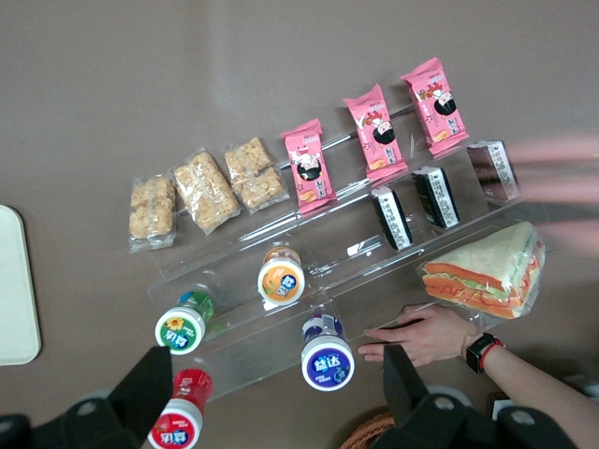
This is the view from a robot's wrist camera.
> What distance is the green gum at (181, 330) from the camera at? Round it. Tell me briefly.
The green gum at (181, 330) sits about 43 centimetres away.
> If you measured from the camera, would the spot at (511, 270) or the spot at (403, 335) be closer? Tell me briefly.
The closer one is the spot at (511, 270).
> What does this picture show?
Packaged snacks, small round-lidded containers and a wrapped sandwich are arranged on and around a clear tiered stand on a grey surface, with a person's hand reaching in and dark gripper parts at the bottom edge.
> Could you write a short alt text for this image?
A hand reaches toward a clear tiered display of assorted packaged snacks.
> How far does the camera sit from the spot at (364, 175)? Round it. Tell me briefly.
The spot at (364, 175) sits about 57 centimetres away.
